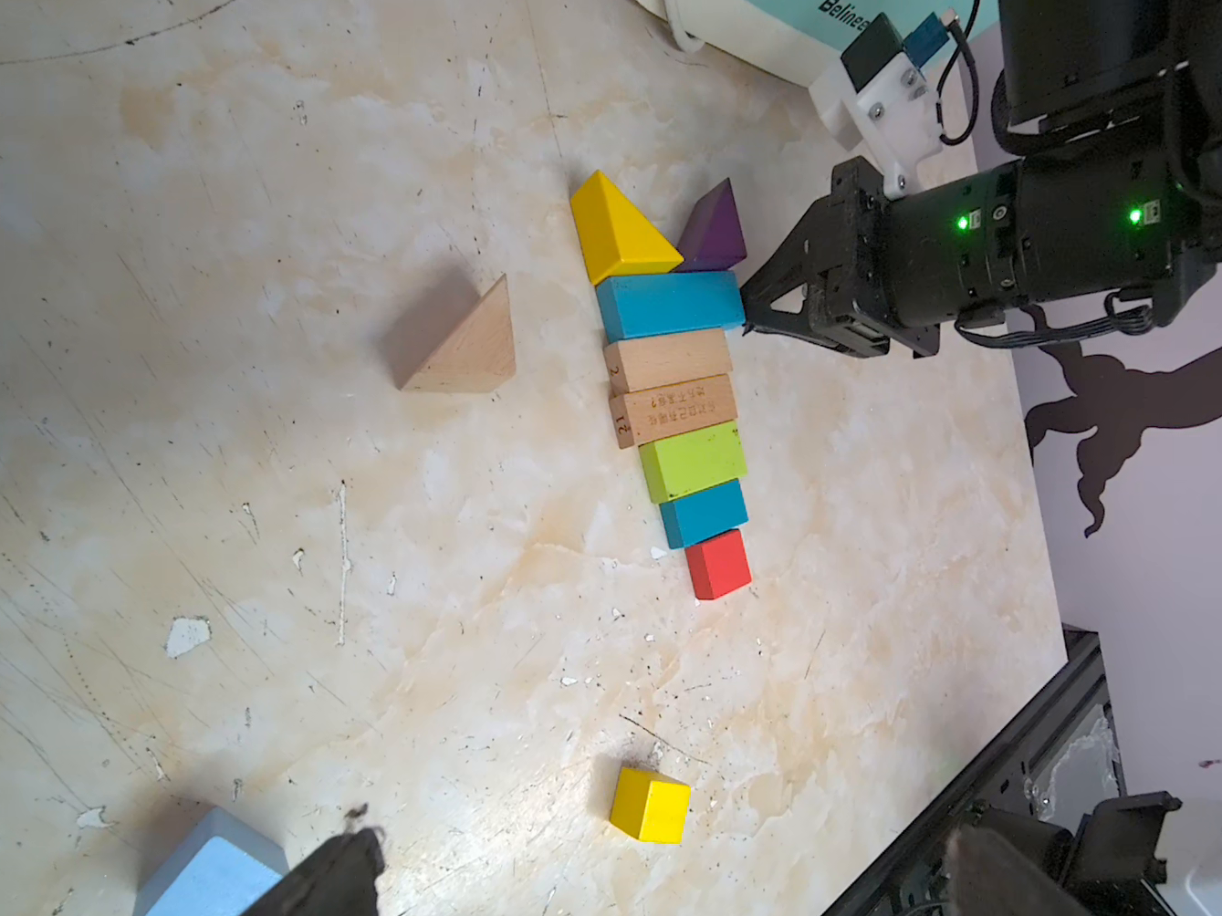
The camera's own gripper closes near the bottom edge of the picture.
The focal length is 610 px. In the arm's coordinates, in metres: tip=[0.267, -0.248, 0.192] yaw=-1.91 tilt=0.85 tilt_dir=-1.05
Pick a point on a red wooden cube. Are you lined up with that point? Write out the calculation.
Red wooden cube: at (717, 565)
Spot straight below the gripper: (379, 719)
Error right in the picture ≈ 0.164 m
Error up in the picture ≈ 0.062 m
Picture right, in the arm's axes = (cos(yaw), sin(yaw)) = (cos(-1.91), sin(-1.91)) = (-0.333, -0.943)
Picture up, in the arm's axes = (-sin(yaw), cos(yaw)) = (0.943, -0.333)
Move = error right × picture right + error up × picture up = 0.164 × (-0.333, -0.943) + 0.062 × (0.943, -0.333) = (0.004, -0.175) m
Goal = tip + move = (0.267, -0.248) + (0.004, -0.175) = (0.271, -0.423) m
Distance to move = √(0.004² + (-0.175)²) = 0.175 m
Lined up (within 0.02 m)? 0.175 ≥ 0.02, so no
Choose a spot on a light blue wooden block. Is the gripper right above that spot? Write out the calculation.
Light blue wooden block: at (202, 886)
Spot straight below the gripper: (379, 719)
Error right in the picture ≈ -0.053 m
Error up in the picture ≈ -0.036 m
Picture right, in the arm's axes = (cos(yaw), sin(yaw)) = (cos(-1.91), sin(-1.91)) = (-0.333, -0.943)
Picture up, in the arm's axes = (-sin(yaw), cos(yaw)) = (0.943, -0.333)
Move = error right × picture right + error up × picture up = -0.053 × (-0.333, -0.943) + (-0.036) × (0.943, -0.333) = (-0.016, 0.062) m
Goal = tip + move = (0.267, -0.248) + (-0.016, 0.062) = (0.251, -0.186) m
Distance to move = √((-0.016)² + 0.062²) = 0.064 m
Lined up (within 0.02 m)? 0.064 ≥ 0.02, so no
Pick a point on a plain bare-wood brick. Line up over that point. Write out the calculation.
Plain bare-wood brick: at (667, 359)
Spot straight below the gripper: (379, 719)
Error right in the picture ≈ 0.129 m
Error up in the picture ≈ 0.161 m
Picture right, in the arm's axes = (cos(yaw), sin(yaw)) = (cos(-1.91), sin(-1.91)) = (-0.333, -0.943)
Picture up, in the arm's axes = (-sin(yaw), cos(yaw)) = (0.943, -0.333)
Move = error right × picture right + error up × picture up = 0.129 × (-0.333, -0.943) + 0.161 × (0.943, -0.333) = (0.109, -0.175) m
Goal = tip + move = (0.267, -0.248) + (0.109, -0.175) = (0.376, -0.423) m
Distance to move = √(0.109² + (-0.175)²) = 0.206 m
Lined up before moving (within 0.02 m)? 0.206 ≥ 0.02, so no
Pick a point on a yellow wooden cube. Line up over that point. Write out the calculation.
Yellow wooden cube: at (650, 804)
Spot straight below the gripper: (379, 719)
Error right in the picture ≈ 0.113 m
Error up in the picture ≈ -0.044 m
Picture right, in the arm's axes = (cos(yaw), sin(yaw)) = (cos(-1.91), sin(-1.91)) = (-0.333, -0.943)
Picture up, in the arm's axes = (-sin(yaw), cos(yaw)) = (0.943, -0.333)
Move = error right × picture right + error up × picture up = 0.113 × (-0.333, -0.943) + (-0.044) × (0.943, -0.333) = (-0.079, -0.092) m
Goal = tip + move = (0.267, -0.248) + (-0.079, -0.092) = (0.188, -0.340) m
Distance to move = √((-0.079)² + (-0.092)²) = 0.121 m
Lined up before moving (within 0.02 m)? 0.121 ≥ 0.02, so no
